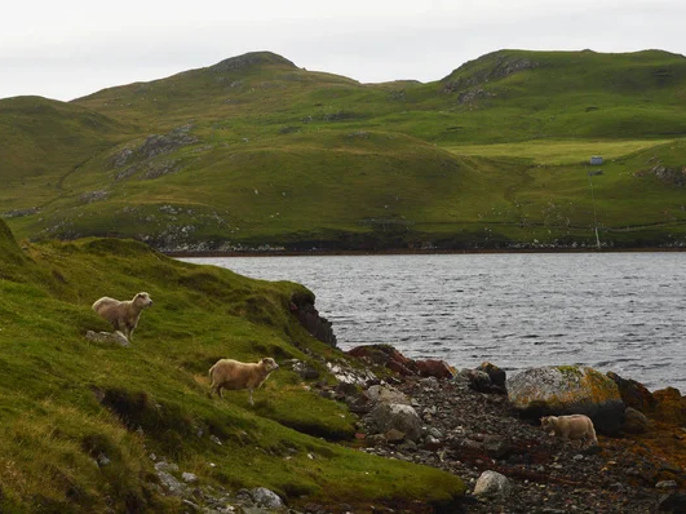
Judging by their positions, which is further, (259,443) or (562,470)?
(562,470)

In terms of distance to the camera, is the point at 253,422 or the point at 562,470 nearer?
the point at 253,422

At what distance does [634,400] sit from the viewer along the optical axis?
150 feet

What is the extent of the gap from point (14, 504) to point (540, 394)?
3067cm

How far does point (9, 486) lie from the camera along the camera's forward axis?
15694 mm

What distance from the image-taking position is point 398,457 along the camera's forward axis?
30.6m

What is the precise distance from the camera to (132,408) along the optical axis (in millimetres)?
23000

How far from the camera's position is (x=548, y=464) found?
3396 cm

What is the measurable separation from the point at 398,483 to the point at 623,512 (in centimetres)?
832

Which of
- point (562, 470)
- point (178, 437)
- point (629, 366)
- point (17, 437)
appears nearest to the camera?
point (17, 437)

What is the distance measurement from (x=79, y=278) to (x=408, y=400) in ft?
57.0

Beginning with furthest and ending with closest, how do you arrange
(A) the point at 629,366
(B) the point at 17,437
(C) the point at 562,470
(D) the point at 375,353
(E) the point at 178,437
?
(A) the point at 629,366 → (D) the point at 375,353 → (C) the point at 562,470 → (E) the point at 178,437 → (B) the point at 17,437

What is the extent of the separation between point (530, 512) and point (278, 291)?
29.9 metres

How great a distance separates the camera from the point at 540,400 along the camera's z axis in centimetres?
4151

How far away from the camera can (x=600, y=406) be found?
134 ft

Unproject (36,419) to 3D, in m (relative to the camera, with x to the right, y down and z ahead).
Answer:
(-6.83, 3.62, 19.15)

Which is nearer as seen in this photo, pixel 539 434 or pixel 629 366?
pixel 539 434

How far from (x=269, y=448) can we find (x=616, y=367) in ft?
160

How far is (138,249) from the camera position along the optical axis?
52.9 metres

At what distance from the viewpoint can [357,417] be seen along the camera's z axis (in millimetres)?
35296

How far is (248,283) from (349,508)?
31.5 meters

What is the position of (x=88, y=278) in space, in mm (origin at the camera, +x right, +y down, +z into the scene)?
(-12861, 1079, 43410)

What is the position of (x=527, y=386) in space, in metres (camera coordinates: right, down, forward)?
(9.12, 6.42, 42.82)
